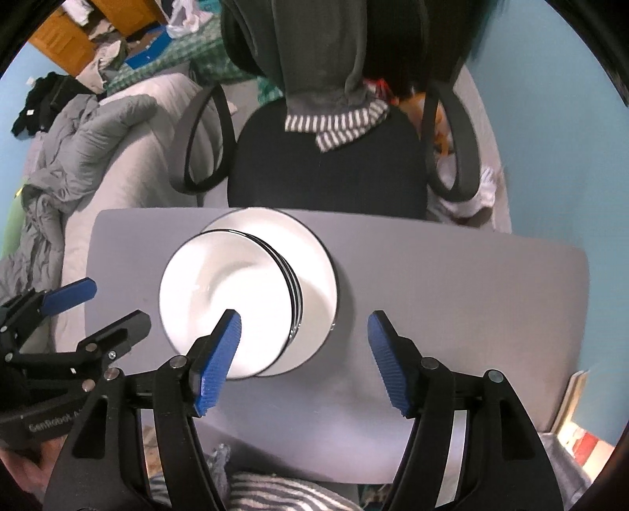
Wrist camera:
Operator: how far away is the point at <446, 223> from the camera in this shot
Give it in centimetres. Leave out the unit.
Robot: 67.4
Operator: how far away is the point at <166, 135> from the camera in this shot
Give it in centimetres. Leave out the unit.
Robot: 71.0
Operator: how far away is the point at <371, 61> from the camera in this shot
Give it in centimetres. Leave out the unit.
Robot: 64.5
Operator: how far away is the point at <485, 329> from the camera in this shot
Give it in centimetres. Leave out the unit.
Robot: 23.1
Operator: how far away is the point at <469, 254> from the camera in this shot
Give it in centimetres. Leave out the unit.
Robot: 24.4
